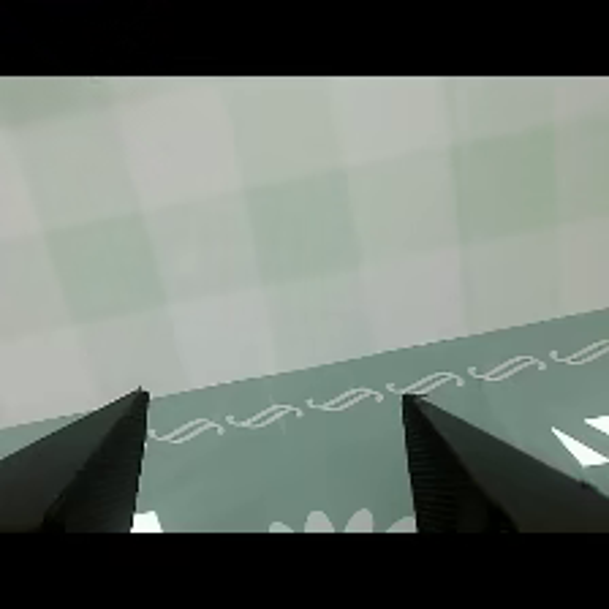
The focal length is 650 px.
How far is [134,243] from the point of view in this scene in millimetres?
255

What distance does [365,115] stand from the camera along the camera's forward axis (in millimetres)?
240

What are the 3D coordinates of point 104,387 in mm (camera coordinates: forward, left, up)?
(276, 76, -31)

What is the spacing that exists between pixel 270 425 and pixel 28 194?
135 millimetres

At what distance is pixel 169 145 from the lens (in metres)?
0.242

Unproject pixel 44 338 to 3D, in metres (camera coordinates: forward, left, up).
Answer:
(0.267, 0.098, -0.010)

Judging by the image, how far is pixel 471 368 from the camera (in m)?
0.276

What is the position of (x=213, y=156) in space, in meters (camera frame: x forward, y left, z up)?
(0.244, 0.026, 0.059)

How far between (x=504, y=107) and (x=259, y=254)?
0.106m

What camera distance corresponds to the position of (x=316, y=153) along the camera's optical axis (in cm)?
24.5

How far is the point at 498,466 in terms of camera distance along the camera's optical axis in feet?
0.289

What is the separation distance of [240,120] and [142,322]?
8.9 cm

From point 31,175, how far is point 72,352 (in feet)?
0.238

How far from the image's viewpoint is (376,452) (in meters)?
0.289

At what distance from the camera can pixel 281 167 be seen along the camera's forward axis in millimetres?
246

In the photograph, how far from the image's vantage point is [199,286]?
0.261 m

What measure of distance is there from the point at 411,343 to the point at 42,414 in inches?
6.29

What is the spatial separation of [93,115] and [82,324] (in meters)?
0.083
